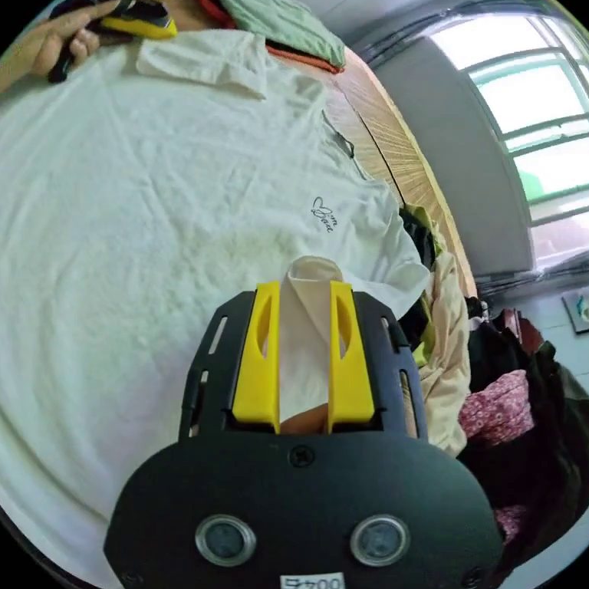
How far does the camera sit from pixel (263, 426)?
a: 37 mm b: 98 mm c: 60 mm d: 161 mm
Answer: c: 60 mm
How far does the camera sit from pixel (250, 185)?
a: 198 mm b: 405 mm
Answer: a: 198 mm
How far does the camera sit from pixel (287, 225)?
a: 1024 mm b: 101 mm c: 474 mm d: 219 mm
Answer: d: 219 mm
